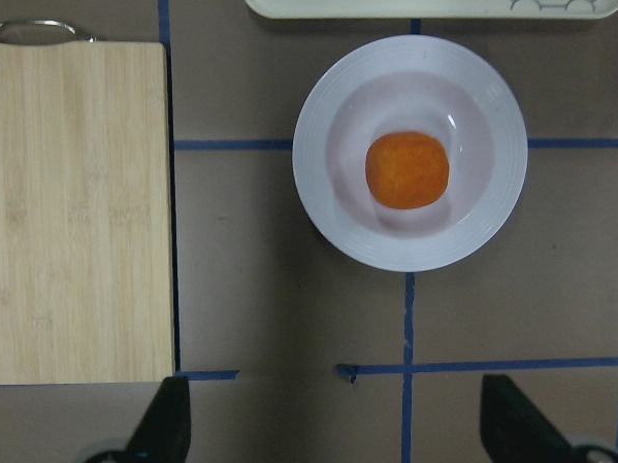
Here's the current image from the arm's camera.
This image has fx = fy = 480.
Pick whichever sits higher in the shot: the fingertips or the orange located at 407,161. The orange located at 407,161 is higher in the shot.
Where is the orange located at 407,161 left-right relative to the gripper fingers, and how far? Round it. 0.08 meters right, more or less.
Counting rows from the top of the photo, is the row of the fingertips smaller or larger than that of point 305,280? The row number is larger for the fingertips.
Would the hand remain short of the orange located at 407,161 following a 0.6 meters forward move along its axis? No
